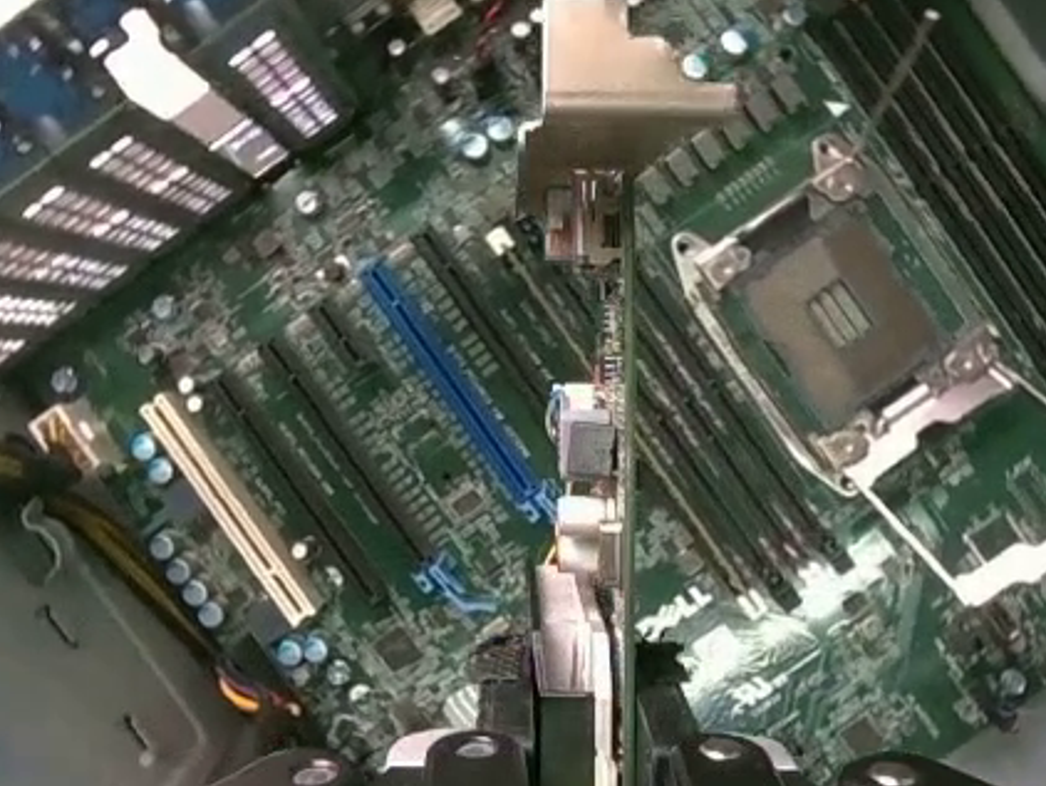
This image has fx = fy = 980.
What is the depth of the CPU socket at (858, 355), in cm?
31.2
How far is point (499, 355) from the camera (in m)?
0.311
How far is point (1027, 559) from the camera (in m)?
0.274
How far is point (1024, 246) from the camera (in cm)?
31.6
